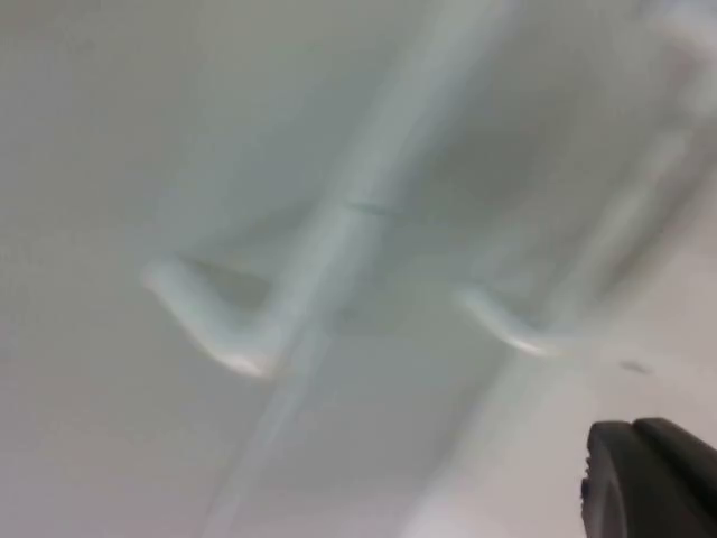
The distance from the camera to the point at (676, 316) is 18.1 cm.
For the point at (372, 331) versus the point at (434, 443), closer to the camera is the point at (372, 331).
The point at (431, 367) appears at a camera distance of 20.2 cm.
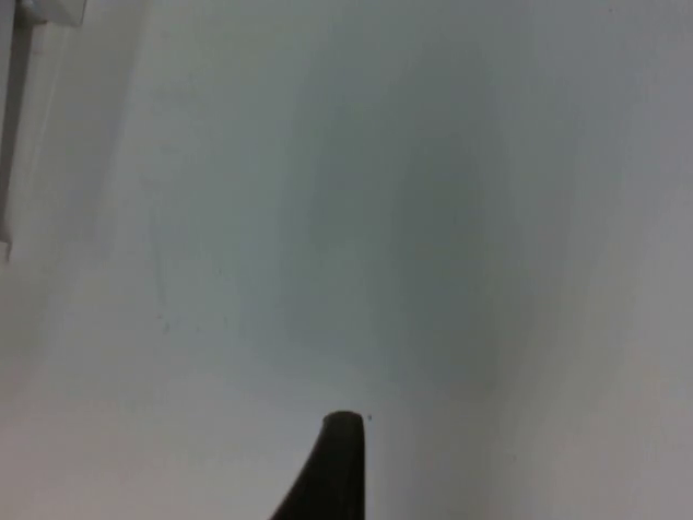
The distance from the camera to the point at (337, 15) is 37.6 cm.
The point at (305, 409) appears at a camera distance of 33.1 cm.
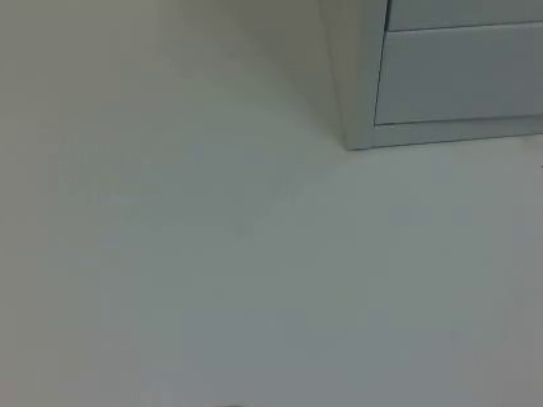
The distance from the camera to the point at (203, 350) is 45.6 cm.
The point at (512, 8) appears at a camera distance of 48.9 cm.
